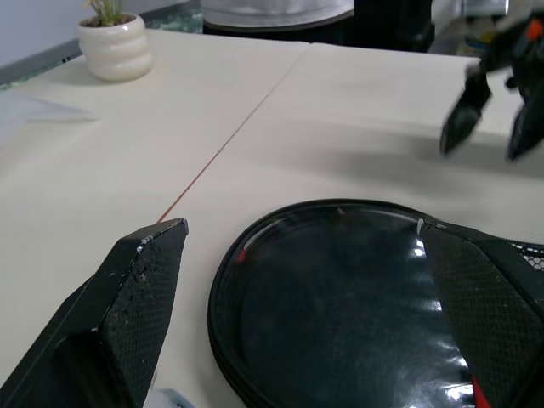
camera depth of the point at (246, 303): 201 millimetres
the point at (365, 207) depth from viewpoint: 261 millimetres
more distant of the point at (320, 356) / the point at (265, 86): the point at (265, 86)
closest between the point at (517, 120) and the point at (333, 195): the point at (517, 120)
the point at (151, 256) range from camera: 75 millimetres
